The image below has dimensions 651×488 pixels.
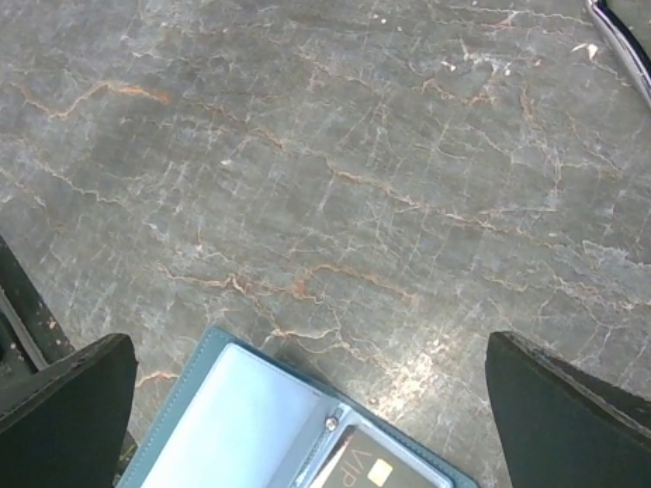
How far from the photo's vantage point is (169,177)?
16.28 inches

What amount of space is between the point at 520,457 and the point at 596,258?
0.185 metres

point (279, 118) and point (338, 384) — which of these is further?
point (279, 118)

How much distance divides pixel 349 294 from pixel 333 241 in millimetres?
33

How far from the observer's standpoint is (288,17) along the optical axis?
1.364 feet

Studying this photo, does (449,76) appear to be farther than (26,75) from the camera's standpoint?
No

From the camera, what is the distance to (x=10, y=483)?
8.6 centimetres

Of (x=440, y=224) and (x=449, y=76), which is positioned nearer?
(x=440, y=224)

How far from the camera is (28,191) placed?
472 mm

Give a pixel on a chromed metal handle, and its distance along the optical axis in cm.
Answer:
[650, 69], 29.2 cm

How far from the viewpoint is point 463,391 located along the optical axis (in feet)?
0.943

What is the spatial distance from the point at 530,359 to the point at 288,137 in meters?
0.284

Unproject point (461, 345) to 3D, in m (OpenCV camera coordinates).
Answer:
(0.066, 0.050, 0.295)

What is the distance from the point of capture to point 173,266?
15.23 inches

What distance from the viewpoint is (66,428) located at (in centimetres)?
10.6

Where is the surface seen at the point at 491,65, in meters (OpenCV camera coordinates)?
(0.091, -0.098, 0.340)

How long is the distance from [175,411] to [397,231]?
0.487ft

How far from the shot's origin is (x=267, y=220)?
368 millimetres

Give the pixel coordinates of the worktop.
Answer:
[353,146]

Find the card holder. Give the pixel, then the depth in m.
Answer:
[214,449], 0.293 m
